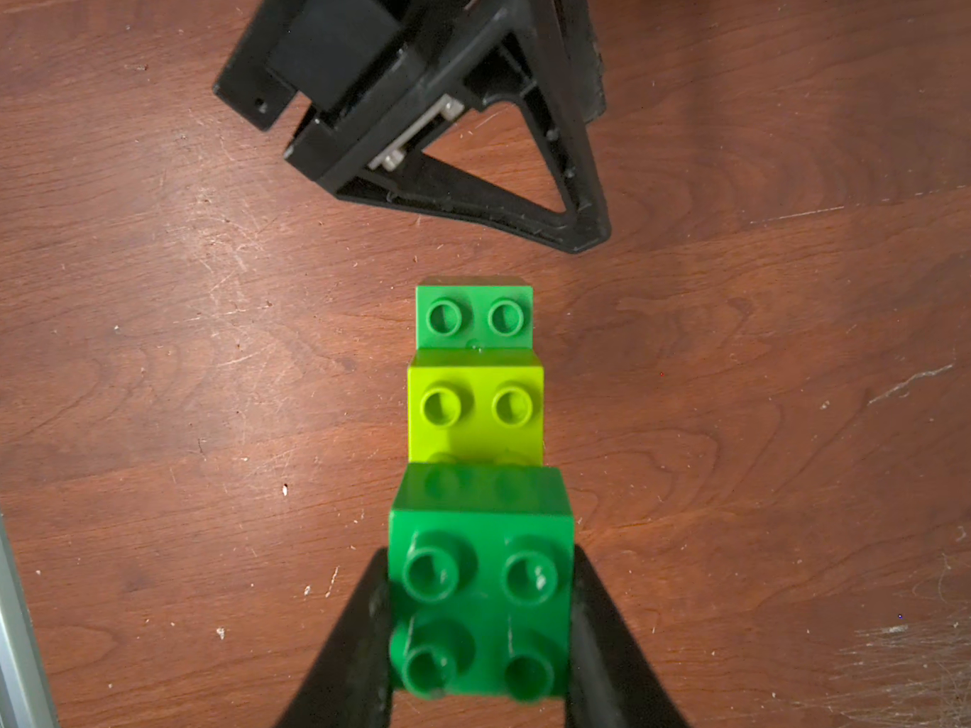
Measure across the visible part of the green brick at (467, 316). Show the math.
Actual size ≈ 2.6 cm
Edges: (416, 316), (532, 317)
Apparent size = √((532 − 416)² + (317 − 316)²) = 116 px
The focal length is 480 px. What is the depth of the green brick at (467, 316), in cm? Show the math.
Distance from the camera = focal length × actual size ÷ apparent size = 480 × 2.6 ÷ 116 = 10.8 cm
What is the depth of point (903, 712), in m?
0.306
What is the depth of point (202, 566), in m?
0.275
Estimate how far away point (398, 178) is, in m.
0.134
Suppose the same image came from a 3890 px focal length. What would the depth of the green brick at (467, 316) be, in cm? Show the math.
Distance from the camera = focal length × actual size ÷ apparent size = 3890 × 2.6 ÷ 116 = 87.2 cm
